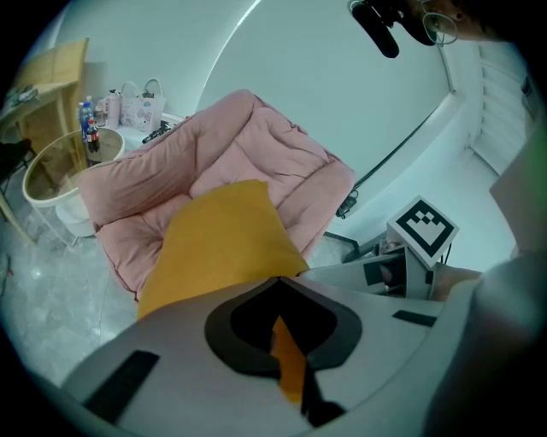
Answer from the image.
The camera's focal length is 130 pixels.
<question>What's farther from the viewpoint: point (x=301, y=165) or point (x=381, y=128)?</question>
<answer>point (x=381, y=128)</answer>
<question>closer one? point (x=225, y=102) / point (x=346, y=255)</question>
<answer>point (x=225, y=102)</answer>
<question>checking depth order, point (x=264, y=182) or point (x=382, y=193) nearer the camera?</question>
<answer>point (x=264, y=182)</answer>
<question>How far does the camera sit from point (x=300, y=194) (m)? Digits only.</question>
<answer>0.448</answer>
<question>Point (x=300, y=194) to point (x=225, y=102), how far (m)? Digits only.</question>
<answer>0.476</answer>
